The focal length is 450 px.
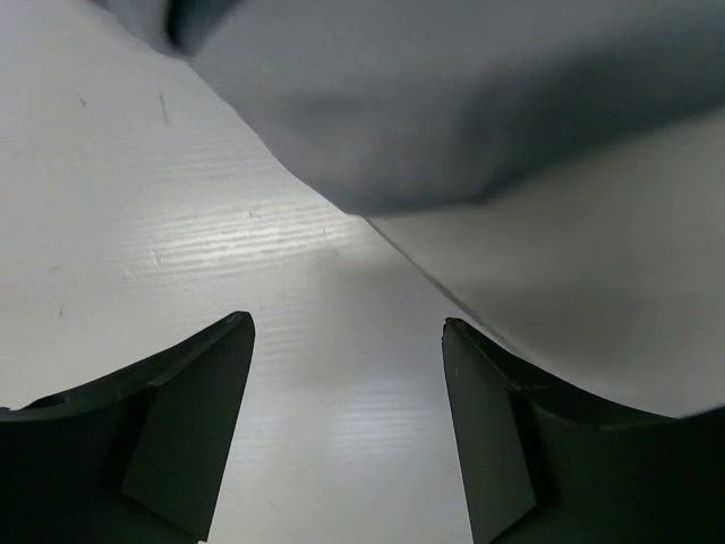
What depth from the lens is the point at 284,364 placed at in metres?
0.251

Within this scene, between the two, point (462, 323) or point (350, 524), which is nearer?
point (462, 323)

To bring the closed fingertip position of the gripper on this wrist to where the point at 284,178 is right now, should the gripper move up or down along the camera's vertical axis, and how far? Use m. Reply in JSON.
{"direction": "up", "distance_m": 0.069}

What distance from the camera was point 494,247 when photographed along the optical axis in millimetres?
239

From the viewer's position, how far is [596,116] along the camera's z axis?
226 millimetres

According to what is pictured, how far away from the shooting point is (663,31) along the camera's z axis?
0.210 metres

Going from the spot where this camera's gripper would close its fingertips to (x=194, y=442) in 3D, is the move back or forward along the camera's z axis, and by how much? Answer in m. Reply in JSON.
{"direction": "back", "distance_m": 0.049}

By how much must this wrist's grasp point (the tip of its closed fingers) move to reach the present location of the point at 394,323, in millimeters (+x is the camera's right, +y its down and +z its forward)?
(24, 9, 97)

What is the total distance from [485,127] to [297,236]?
0.113 meters

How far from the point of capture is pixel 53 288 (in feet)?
0.818

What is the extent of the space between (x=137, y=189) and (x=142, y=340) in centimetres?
8.5

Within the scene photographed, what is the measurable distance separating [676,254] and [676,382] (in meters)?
0.071

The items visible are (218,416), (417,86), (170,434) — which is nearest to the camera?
(170,434)

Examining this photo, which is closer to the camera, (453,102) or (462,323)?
(462,323)

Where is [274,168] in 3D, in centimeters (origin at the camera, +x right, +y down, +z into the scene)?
(-4.7, -5.8, 23.9)

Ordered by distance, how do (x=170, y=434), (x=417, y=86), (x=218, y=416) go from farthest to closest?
1. (x=417, y=86)
2. (x=218, y=416)
3. (x=170, y=434)

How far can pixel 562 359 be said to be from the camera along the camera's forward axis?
0.804 ft

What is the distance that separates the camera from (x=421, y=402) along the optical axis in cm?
25.1

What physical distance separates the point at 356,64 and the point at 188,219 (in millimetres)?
121

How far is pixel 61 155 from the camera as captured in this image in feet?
0.793

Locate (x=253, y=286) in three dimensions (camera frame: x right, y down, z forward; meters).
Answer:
(-0.061, 0.005, 0.247)

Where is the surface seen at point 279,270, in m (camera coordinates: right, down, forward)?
(-0.046, -0.003, 0.245)

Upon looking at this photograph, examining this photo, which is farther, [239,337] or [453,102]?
[453,102]

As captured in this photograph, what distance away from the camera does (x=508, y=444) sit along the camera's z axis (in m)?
0.082

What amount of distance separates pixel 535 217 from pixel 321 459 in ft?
0.595

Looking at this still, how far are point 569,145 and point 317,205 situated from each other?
136 mm

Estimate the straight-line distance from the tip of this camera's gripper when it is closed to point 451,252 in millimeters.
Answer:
110
